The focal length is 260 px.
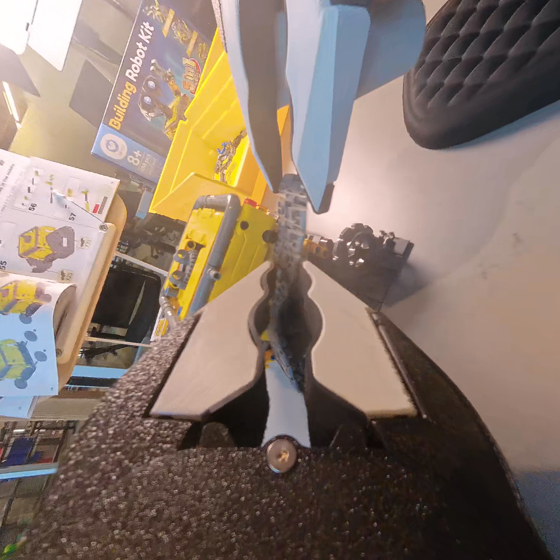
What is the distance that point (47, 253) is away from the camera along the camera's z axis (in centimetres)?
39.9

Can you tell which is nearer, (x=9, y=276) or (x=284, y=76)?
(x=284, y=76)

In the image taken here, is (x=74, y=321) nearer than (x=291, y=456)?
No

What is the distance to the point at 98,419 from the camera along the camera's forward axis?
62 millimetres

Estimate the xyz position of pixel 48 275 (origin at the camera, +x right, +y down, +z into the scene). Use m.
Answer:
(-0.333, -0.004, 0.393)

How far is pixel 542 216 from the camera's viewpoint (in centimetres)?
12.9

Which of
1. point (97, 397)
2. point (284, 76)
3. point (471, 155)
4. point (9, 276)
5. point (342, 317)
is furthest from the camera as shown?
point (97, 397)

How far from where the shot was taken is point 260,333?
0.343 feet

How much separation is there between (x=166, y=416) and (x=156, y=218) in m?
2.086

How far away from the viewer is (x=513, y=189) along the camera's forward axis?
0.143m

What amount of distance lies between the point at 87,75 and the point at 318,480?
0.769m

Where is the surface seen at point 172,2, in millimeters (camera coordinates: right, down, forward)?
(-202, -525, 530)

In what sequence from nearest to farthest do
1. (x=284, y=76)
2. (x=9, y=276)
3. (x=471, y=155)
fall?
(x=284, y=76), (x=471, y=155), (x=9, y=276)

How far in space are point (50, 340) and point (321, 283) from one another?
40.4 cm

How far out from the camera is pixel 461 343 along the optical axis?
14.0cm

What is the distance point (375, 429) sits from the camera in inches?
2.33

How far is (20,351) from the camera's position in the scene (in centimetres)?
35.1

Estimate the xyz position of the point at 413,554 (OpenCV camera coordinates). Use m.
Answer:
(0.021, 0.042, 0.038)

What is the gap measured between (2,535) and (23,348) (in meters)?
5.746

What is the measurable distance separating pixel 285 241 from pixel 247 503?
0.113 meters

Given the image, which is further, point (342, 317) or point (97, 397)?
point (97, 397)

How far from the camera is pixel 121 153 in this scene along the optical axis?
0.571 metres

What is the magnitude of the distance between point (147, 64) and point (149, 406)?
0.695 meters
